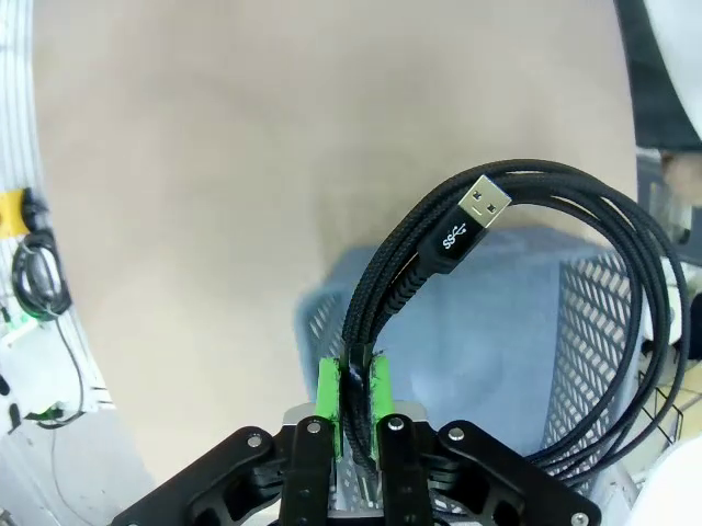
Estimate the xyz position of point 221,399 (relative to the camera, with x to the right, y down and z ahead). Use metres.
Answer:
(-0.139, 0.137, 0.391)

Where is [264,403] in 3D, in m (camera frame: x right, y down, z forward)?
(-0.090, 0.138, 0.389)

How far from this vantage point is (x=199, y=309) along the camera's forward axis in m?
0.361

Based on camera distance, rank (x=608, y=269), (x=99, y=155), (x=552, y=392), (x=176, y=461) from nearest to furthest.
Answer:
(x=608, y=269) < (x=99, y=155) < (x=552, y=392) < (x=176, y=461)

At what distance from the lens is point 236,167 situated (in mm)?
319

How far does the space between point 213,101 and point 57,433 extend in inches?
82.69

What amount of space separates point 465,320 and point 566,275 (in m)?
0.100

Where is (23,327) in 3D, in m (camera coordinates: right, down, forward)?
(-0.564, 0.096, 0.508)

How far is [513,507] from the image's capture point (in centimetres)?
7.6

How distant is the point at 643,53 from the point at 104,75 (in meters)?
0.517

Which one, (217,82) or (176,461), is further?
(176,461)

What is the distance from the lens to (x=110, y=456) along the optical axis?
1512 mm

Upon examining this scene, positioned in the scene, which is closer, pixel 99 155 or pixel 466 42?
pixel 466 42

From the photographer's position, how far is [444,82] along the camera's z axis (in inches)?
11.33

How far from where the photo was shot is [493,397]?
0.369m

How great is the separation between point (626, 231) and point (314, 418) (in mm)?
137

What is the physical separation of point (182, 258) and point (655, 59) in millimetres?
493

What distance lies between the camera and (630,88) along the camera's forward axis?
0.273 metres

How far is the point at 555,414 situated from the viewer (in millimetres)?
350

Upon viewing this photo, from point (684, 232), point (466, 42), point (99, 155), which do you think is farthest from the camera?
point (684, 232)

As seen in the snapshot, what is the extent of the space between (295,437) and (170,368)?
343 millimetres

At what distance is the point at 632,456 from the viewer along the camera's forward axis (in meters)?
1.343
